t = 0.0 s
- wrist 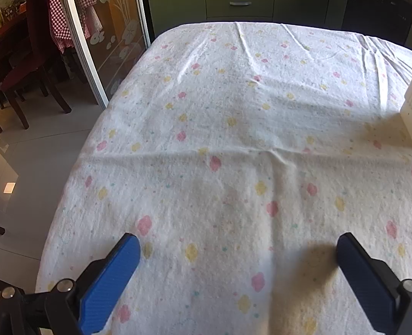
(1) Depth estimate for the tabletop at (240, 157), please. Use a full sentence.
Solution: Seen from the camera, the tabletop at (240, 157) lies at a depth of 144 millimetres.
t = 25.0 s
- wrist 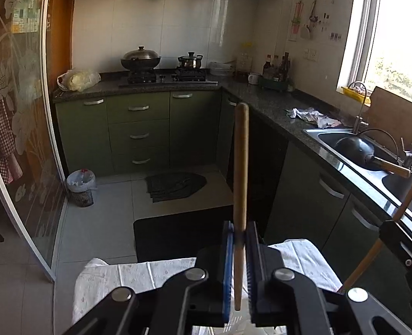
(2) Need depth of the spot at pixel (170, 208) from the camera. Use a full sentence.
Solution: The z-distance from the camera to the spot at pixel (170, 208) is 1697 millimetres.
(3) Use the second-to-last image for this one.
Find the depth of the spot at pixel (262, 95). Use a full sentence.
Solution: From the lens, the spot at pixel (262, 95) is about 180 millimetres away.
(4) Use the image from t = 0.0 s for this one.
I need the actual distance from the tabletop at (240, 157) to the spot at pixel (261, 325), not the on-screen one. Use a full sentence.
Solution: The spot at pixel (261, 325) lies at a distance from the tabletop at (240, 157) of about 97 millimetres.
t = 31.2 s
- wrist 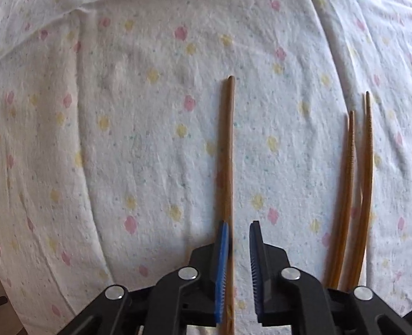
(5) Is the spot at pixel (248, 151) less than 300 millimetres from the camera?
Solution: yes
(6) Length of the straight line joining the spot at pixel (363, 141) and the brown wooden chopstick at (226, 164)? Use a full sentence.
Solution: A straight line from the spot at pixel (363, 141) to the brown wooden chopstick at (226, 164) would be 97 millimetres long.
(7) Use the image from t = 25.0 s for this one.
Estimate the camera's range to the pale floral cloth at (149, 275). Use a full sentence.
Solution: The pale floral cloth at (149, 275) appears at a camera distance of 459 millimetres.
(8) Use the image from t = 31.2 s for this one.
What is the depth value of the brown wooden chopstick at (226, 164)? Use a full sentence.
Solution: The brown wooden chopstick at (226, 164) lies at roughly 134 millimetres from the camera.
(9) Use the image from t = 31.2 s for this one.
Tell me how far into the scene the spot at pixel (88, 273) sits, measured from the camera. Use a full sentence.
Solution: From the lens, the spot at pixel (88, 273) is about 132 millimetres away.
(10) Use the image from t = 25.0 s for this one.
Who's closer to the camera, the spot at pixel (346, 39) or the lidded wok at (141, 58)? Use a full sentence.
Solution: Comparing the spot at pixel (346, 39) and the lidded wok at (141, 58), the smaller distance from the camera belongs to the spot at pixel (346, 39).
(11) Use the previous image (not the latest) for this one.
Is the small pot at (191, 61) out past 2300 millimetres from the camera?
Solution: no
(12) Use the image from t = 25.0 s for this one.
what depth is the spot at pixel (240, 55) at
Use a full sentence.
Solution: In camera coordinates, the spot at pixel (240, 55) has a depth of 2089 millimetres.
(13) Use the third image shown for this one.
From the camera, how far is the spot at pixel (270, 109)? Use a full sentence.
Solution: The camera is separated from the spot at pixel (270, 109) by 135 millimetres.
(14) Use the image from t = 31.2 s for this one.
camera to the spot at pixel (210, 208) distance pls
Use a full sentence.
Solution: The spot at pixel (210, 208) sits 134 millimetres from the camera.
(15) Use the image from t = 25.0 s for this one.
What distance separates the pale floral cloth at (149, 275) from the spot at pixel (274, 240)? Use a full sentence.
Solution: The estimated distance from the spot at pixel (274, 240) to the pale floral cloth at (149, 275) is 934 millimetres.
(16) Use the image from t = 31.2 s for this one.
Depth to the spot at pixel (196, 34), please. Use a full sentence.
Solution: The spot at pixel (196, 34) is at a depth of 134 millimetres.
